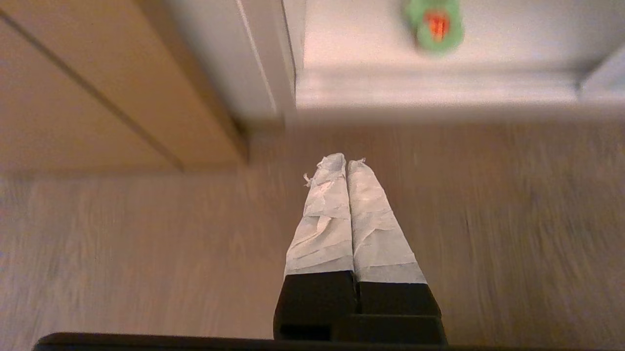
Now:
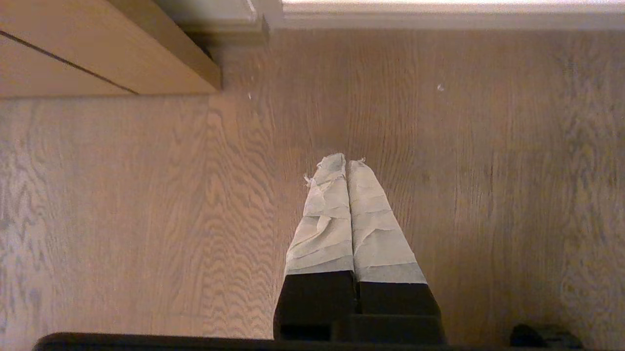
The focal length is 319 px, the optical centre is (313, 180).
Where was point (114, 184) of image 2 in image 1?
[153, 240]
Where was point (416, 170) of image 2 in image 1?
[404, 225]
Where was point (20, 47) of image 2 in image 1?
[123, 126]
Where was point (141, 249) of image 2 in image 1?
[167, 298]
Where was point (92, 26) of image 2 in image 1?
[177, 109]
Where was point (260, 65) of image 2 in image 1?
[277, 148]
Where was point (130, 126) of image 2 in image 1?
[173, 194]
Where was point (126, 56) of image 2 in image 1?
[189, 133]
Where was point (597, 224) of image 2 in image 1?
[567, 268]
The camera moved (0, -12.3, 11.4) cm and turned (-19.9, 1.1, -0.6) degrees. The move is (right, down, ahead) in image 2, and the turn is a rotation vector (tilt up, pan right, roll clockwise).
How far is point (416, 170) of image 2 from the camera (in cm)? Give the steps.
Same point in image 1: (404, 225)
Lens distortion: small
With the camera's turn undone = (404, 225) rotated by (19.9, -1.1, 0.6) degrees = (398, 114)
Disparity in y = 114 - 170 = -56 px
Pixels from centre = 114 - 180 = -66 px
Depth = (focal length · move down - pixels from centre · move ahead) / disparity = (319 · (-12.3) - (-66) · 11.4) / (-56) = (-3923.7 - (-752.4)) / (-56) = -3171.3 / (-56) = 56.6 cm
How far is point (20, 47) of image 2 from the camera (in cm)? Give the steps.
Same point in image 1: (123, 126)
Lens distortion: small
With the camera's turn undone = (123, 126) rotated by (19.9, -1.1, 0.6) degrees = (89, -5)
Disparity in x = 89 - 20 = 69 px
Pixels from centre = 89 - 313 = -224 px
Depth = (focal length · move right - pixels from centre · move ahead) / disparity = (319 · 0 - (-224) · 11.4) / 69 = (0 - (-2553.6)) / 69 = 2553.6 / 69 = 37.0 cm
